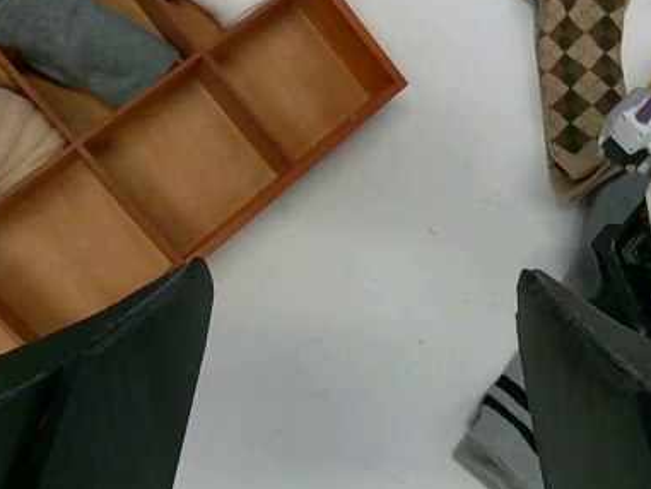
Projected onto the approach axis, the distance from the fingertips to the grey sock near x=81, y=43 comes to 8 in.
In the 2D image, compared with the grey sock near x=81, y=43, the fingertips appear lower.
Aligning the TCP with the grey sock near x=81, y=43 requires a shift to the left.
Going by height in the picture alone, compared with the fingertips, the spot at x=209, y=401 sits lower.
